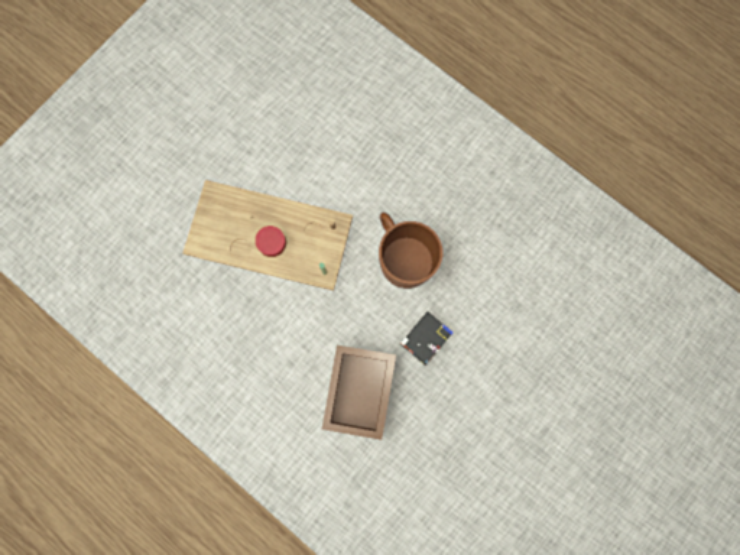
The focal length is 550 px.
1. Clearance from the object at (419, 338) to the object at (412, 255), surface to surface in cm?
3.4 centimeters.
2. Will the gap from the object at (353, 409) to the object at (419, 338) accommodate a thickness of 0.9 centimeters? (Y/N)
Y.
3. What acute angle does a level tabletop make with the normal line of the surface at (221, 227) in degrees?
90 degrees.
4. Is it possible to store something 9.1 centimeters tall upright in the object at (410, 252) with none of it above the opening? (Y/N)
N.
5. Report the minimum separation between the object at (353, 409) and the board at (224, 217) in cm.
7.4 centimeters.
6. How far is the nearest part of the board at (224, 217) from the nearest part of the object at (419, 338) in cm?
11.3 centimeters.
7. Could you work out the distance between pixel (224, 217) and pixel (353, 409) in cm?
31.0 centimeters.
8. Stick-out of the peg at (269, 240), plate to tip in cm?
1.8 centimeters.
